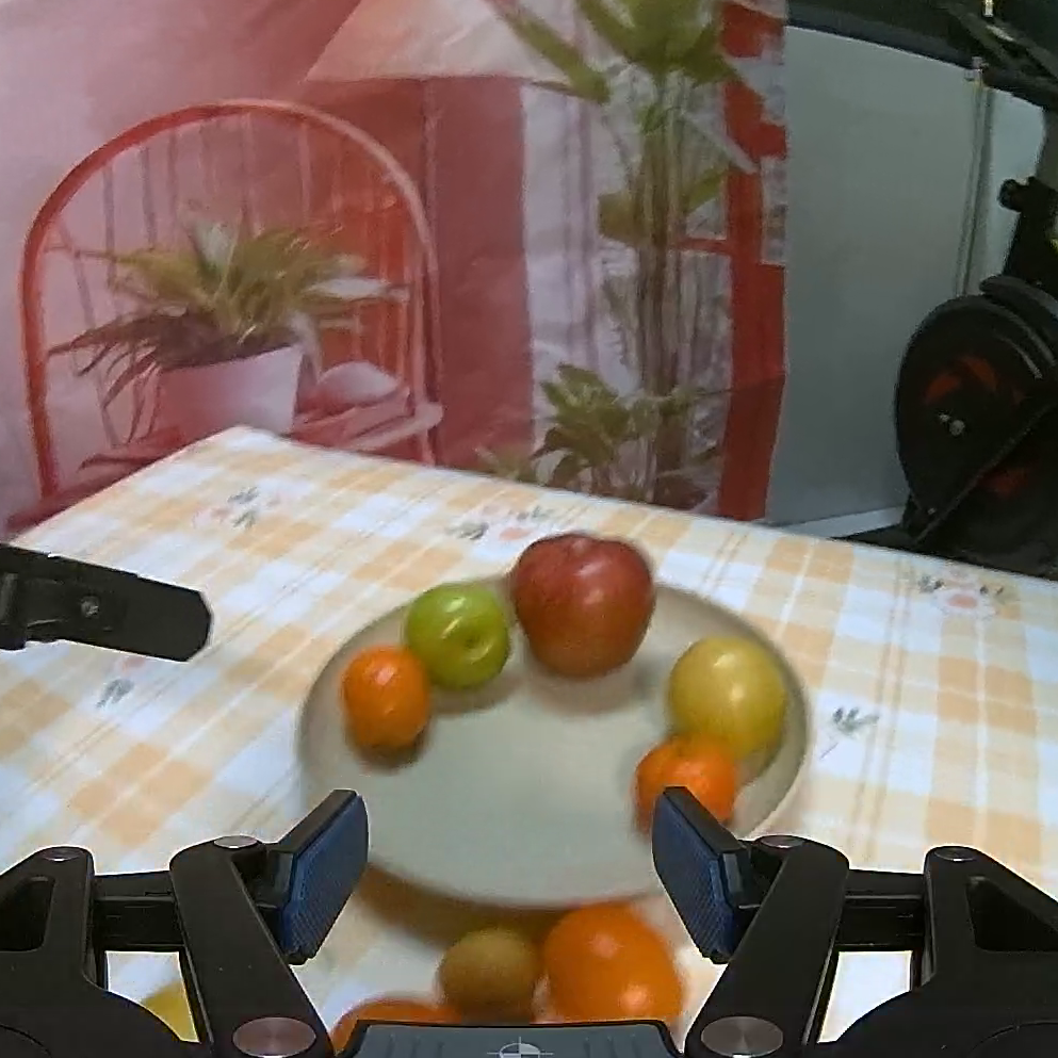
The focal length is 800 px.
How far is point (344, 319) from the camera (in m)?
0.73
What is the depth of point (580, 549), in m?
0.33
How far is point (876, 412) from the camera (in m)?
1.46
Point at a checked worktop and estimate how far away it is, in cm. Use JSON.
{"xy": [1027, 727], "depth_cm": 29.8}
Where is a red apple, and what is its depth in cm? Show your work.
Position in the image: (585, 615)
Edges: (563, 534), (609, 673)
Span in the image = sqrt((609 - 563)^2 + (673 - 534)^2) = 146 px
Real span: about 6.1 cm
Distance from the camera = focal length * real span / span in the image = 800 * 6.1 / 146 = 33.4 cm
